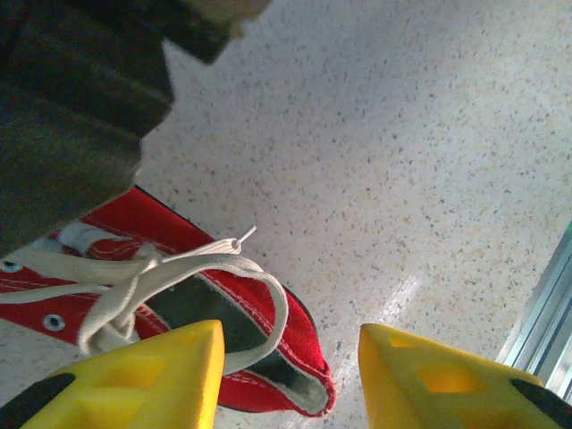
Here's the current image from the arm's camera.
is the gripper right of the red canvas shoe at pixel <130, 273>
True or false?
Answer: True
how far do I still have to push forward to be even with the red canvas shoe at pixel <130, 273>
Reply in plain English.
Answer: The along-axis distance from the fingertips to the red canvas shoe at pixel <130, 273> works out to 1.1 in.
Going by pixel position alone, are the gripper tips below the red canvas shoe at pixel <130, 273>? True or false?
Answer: True.
